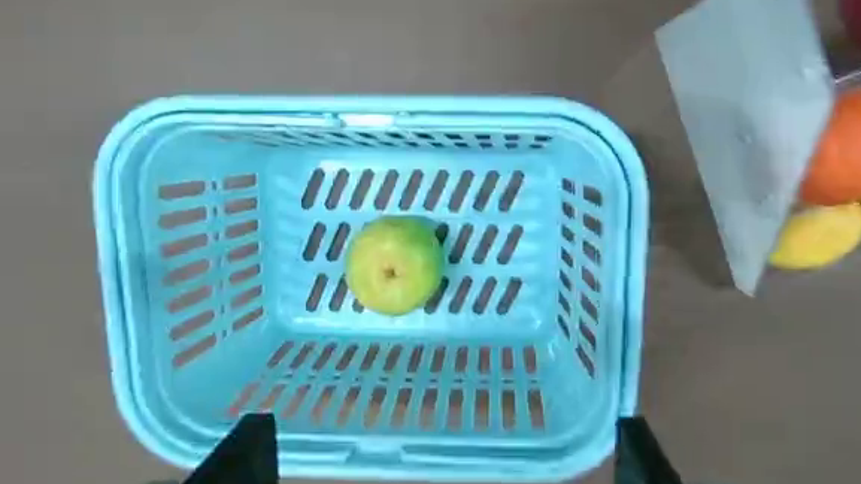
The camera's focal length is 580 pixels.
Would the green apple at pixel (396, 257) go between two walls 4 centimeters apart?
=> No
